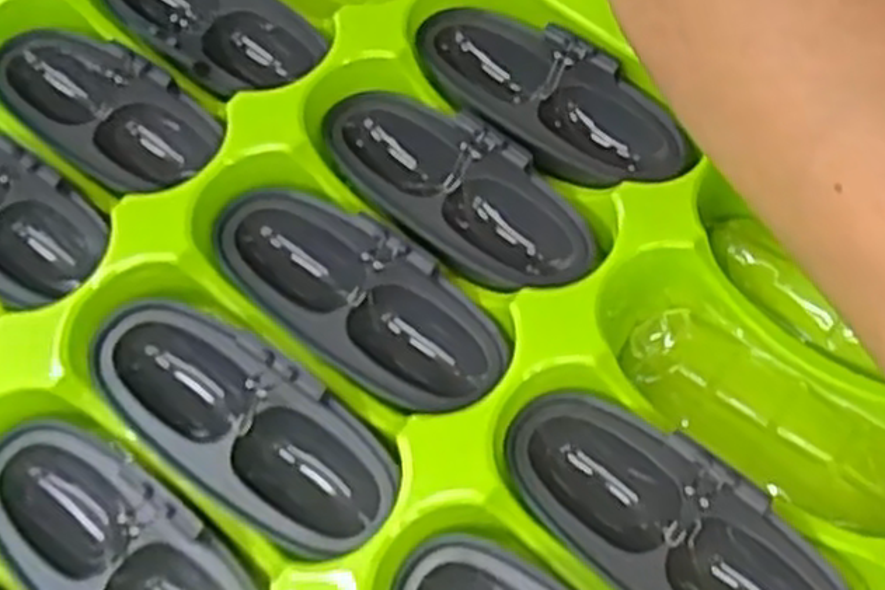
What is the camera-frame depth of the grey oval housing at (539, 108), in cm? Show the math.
Edges: (439, 12), (665, 181)
Physical size across the view ~ 6.2 cm
Size in pixels = sqrt((665 - 439)**2 + (181 - 12)**2) = 282 px
Focal length ~ 1020 px
Distance = focal length * physical size / size in pixels = 1020 * 6.2 / 282 = 22.4 cm
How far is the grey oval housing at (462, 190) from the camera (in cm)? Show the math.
Edges: (346, 98), (580, 279)
Physical size across the view ~ 6.2 cm
Size in pixels = sqrt((580 - 346)**2 + (279 - 98)**2) = 296 px
Distance = focal length * physical size / size in pixels = 1020 * 6.2 / 296 = 21.4 cm
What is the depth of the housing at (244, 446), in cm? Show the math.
Edges: (115, 316), (374, 533)
Physical size across the view ~ 6.3 cm
Size in pixels = sqrt((374 - 115)**2 + (533 - 316)**2) = 338 px
Distance = focal length * physical size / size in pixels = 1020 * 6.3 / 338 = 19.0 cm
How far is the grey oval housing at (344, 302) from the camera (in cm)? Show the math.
Edges: (241, 197), (490, 392)
Physical size across the view ~ 6.2 cm
Size in pixels = sqrt((490 - 241)**2 + (392 - 197)**2) = 316 px
Distance = focal length * physical size / size in pixels = 1020 * 6.2 / 316 = 20.0 cm
